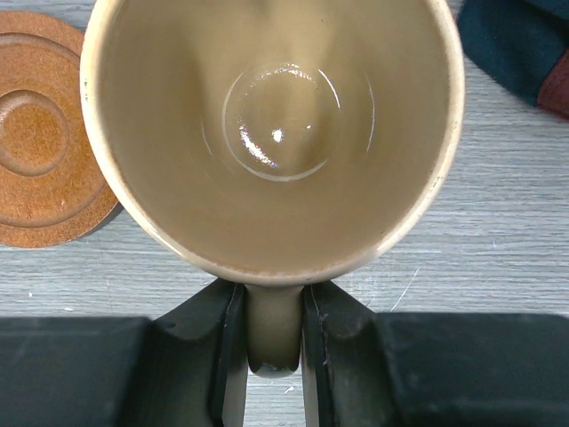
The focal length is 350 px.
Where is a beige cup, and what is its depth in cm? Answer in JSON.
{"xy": [276, 137], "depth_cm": 14.4}
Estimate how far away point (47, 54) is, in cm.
16.1
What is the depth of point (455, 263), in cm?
18.0
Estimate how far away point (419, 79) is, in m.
0.092
